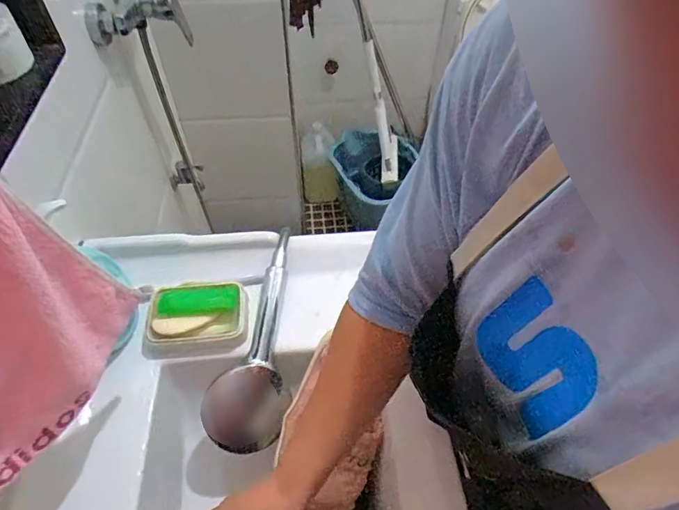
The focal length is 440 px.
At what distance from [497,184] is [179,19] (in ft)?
2.59

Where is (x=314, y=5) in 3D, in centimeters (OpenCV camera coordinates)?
(-7.5, -75.6, 135.0)

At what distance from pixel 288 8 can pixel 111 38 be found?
57.8cm

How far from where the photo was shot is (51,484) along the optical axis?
46.8 cm

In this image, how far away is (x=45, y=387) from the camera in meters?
0.38

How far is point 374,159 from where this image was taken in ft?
5.25

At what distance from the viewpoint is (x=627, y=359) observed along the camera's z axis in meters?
0.21

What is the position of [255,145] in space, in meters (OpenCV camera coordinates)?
(-0.276, -0.361, 1.463)

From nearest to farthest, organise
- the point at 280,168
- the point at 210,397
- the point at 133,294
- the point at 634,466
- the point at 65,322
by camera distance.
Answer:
the point at 634,466 → the point at 65,322 → the point at 133,294 → the point at 210,397 → the point at 280,168

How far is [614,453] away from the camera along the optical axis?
8.10 inches

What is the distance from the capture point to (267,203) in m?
1.75

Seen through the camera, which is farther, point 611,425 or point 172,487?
point 172,487

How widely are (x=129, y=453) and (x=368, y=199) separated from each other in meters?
1.17

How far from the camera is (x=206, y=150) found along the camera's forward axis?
51.42 inches

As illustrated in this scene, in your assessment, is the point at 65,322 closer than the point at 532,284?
No

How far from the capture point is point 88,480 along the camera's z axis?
494 mm

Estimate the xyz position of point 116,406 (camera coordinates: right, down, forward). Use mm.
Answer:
(-267, 181, 531)

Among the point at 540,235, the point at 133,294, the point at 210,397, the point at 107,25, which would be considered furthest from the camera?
the point at 107,25

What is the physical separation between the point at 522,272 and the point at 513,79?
0.11m

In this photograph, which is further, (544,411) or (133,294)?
(133,294)

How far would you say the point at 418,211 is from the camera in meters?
0.34

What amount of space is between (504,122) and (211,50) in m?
0.94

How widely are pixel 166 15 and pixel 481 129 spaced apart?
0.73m
